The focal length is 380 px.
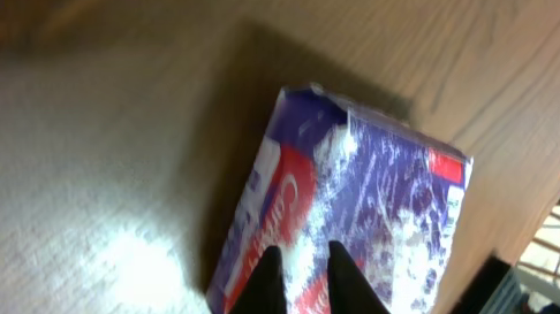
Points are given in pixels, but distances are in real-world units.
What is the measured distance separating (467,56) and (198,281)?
9.36 inches

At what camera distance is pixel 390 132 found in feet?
0.516

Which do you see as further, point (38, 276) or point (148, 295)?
point (148, 295)

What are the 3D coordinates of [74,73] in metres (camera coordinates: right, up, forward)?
(-0.078, 0.032, 0.143)

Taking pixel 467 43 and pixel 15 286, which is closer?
pixel 15 286

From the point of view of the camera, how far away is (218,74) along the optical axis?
0.567 ft

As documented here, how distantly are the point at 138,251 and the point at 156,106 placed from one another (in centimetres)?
6.8

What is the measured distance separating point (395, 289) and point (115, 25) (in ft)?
0.527

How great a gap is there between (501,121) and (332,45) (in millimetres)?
204

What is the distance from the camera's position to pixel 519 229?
39.3 cm

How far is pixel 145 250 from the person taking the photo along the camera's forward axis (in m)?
0.179

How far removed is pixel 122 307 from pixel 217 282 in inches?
1.75

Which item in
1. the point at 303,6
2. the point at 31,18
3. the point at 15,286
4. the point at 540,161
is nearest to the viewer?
the point at 31,18

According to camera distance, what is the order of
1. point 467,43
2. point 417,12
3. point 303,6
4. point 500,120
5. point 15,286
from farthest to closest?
point 500,120 → point 467,43 → point 417,12 → point 303,6 → point 15,286

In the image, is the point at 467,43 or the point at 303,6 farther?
the point at 467,43

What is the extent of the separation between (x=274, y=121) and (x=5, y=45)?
0.104 metres

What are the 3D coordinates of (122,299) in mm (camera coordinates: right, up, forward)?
(-73, -67, 180)

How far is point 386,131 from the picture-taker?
15.5 cm

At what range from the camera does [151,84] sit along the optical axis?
0.522 ft

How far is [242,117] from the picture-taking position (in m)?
0.186

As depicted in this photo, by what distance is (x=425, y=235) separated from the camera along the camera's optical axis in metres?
0.174

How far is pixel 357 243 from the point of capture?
158 millimetres

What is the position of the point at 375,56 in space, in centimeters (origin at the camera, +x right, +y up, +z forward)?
(5.7, 6.0, 22.0)
